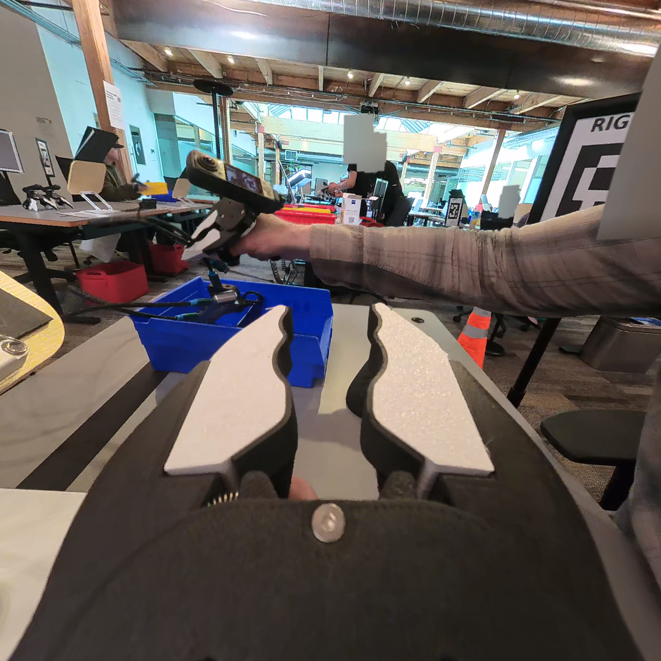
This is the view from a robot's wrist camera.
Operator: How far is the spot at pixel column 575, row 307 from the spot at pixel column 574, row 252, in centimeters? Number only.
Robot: 7.6
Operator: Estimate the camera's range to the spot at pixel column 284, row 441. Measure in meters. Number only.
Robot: 0.071
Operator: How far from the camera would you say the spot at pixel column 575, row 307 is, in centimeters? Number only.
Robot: 35.5
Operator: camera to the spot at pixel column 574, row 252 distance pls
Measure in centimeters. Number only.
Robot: 32.3
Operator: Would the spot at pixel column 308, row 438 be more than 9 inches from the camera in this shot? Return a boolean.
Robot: True
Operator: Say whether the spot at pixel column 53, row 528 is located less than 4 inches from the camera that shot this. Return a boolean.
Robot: False
